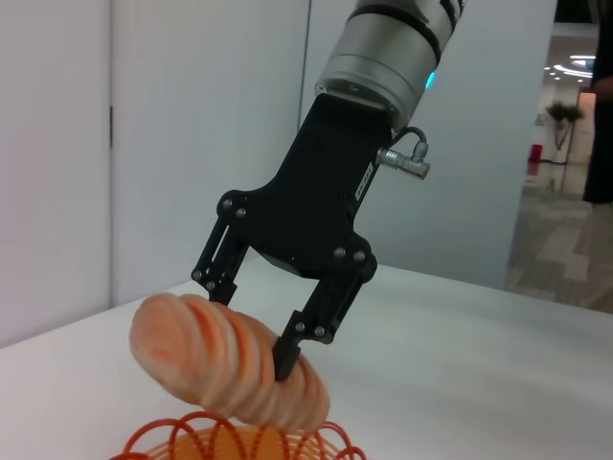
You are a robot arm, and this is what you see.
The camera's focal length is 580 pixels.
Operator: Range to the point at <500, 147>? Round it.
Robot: 91 centimeters
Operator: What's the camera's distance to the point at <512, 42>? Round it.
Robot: 88 centimeters
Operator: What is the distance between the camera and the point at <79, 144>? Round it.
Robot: 55 centimeters
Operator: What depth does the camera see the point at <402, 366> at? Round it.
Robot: 54 centimeters
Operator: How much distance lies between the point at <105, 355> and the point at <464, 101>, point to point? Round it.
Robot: 65 centimeters
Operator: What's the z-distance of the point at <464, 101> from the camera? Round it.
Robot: 91 centimeters
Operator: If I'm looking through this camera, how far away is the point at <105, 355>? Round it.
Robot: 51 centimeters
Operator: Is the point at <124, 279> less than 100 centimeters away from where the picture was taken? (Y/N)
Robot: Y
